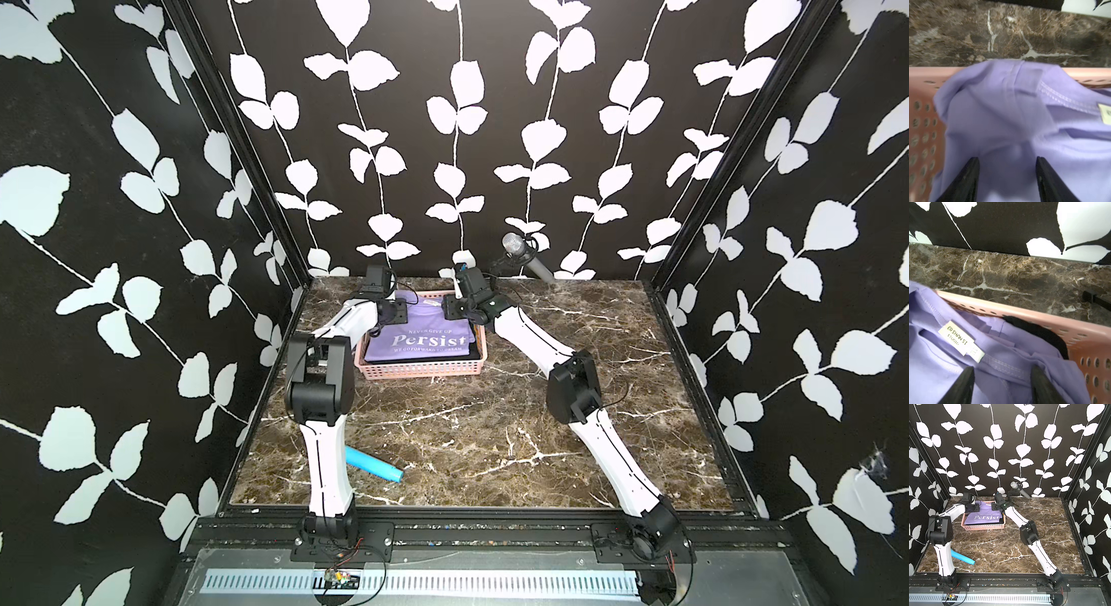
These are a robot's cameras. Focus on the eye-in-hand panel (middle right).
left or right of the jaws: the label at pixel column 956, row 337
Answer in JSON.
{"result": "left"}
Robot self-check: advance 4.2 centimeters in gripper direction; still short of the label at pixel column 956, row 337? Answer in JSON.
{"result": false}
